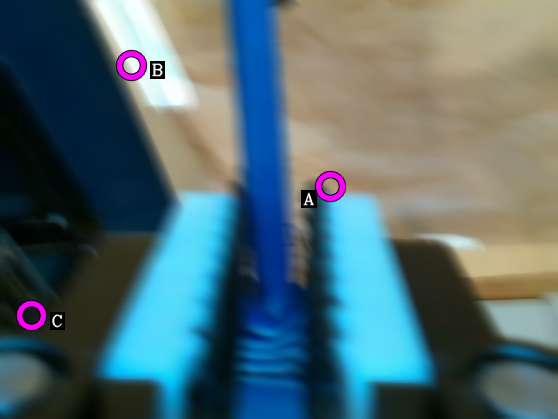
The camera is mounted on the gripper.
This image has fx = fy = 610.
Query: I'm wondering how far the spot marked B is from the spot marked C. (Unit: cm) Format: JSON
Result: {"estimate_cm": 25.5}
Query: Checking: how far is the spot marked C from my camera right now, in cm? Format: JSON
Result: {"estimate_cm": 59.1}
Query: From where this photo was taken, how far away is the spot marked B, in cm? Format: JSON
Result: {"estimate_cm": 54.7}
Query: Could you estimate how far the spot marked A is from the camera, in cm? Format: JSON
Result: {"estimate_cm": 60.7}
